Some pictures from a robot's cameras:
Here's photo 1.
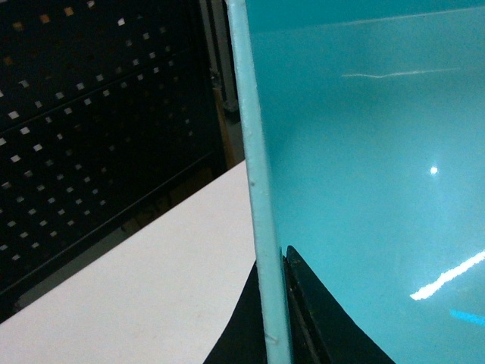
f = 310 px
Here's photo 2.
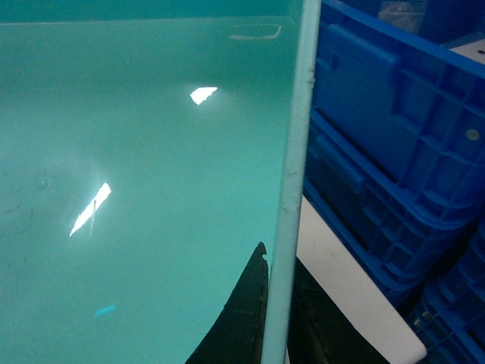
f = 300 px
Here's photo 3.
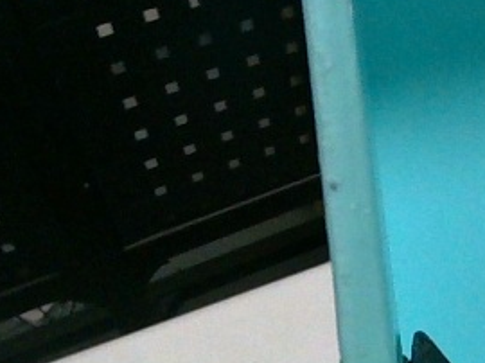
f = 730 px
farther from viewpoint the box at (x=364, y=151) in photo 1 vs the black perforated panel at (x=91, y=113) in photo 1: The black perforated panel.
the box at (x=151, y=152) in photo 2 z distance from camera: 170 mm.
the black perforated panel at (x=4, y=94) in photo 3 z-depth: 593 mm.
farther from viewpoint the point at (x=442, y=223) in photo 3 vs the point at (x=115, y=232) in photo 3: The point at (x=115, y=232) in photo 3.
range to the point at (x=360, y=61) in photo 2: 326 mm.
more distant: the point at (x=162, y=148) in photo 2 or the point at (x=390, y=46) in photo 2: The point at (x=390, y=46) in photo 2.
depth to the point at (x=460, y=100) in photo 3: 160 mm.
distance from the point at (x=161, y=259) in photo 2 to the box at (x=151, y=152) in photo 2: 60 mm.
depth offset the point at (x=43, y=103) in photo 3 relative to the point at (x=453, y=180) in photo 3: 455 mm.
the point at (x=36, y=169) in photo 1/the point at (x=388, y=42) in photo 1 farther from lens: The point at (x=36, y=169) in photo 1.
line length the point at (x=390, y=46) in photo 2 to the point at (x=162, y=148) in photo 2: 244 mm.
